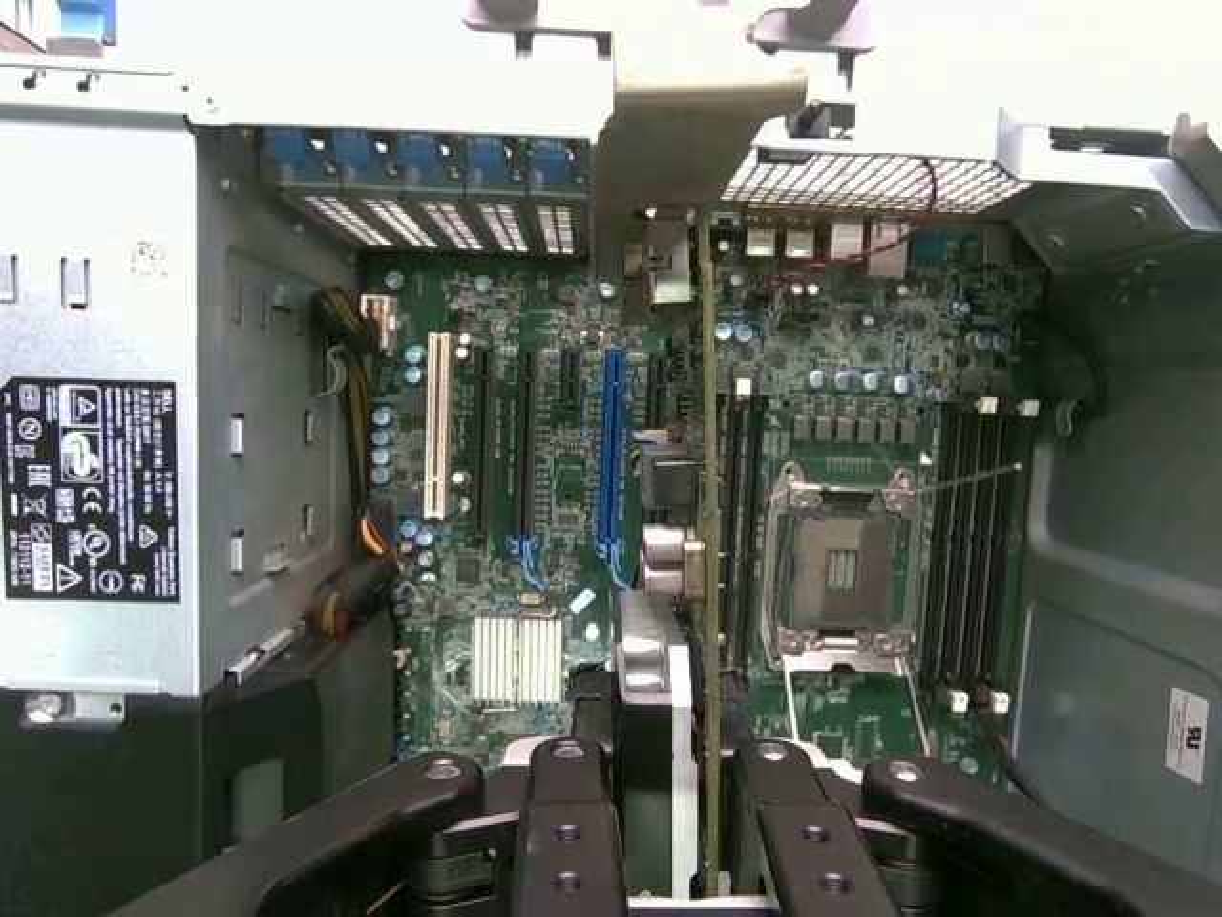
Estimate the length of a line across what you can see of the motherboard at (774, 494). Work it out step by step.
Real size ~ 31.8 cm
Edges: (371, 482), (1023, 502)
Apparent size = sqrt((1023 - 371)**2 + (502 - 482)**2) = 652 px
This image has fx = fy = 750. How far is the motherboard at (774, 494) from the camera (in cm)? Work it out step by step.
Depth = focal length * real size / apparent size = 750 * 31.8 / 652 = 36.6 cm
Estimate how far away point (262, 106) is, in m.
0.203
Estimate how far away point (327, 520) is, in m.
0.329
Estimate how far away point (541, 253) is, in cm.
34.2
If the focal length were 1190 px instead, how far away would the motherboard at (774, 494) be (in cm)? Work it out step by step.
Depth = focal length * real size / apparent size = 1190 * 31.8 / 652 = 58.0 cm
